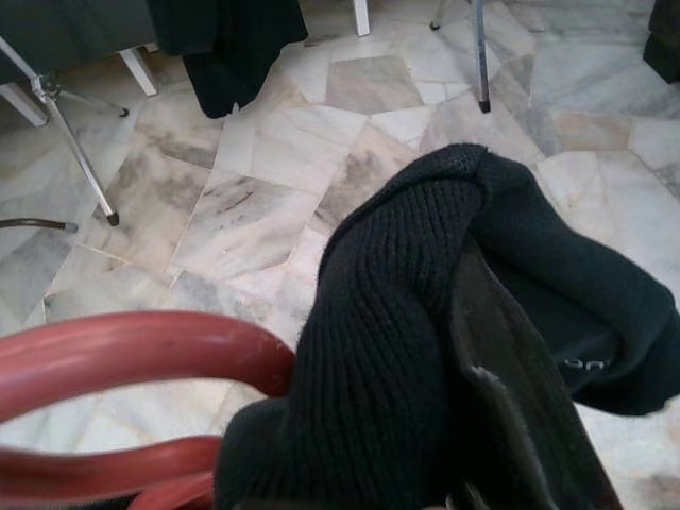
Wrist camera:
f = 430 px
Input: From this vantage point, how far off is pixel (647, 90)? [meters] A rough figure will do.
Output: About 1.08 m
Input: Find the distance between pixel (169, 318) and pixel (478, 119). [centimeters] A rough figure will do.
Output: About 118 cm
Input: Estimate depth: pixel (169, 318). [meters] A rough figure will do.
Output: About 0.07 m
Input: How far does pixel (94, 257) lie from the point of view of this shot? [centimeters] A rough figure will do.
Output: About 110 cm
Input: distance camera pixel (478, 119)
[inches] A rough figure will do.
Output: About 44 in
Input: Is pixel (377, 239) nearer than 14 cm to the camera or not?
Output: Yep
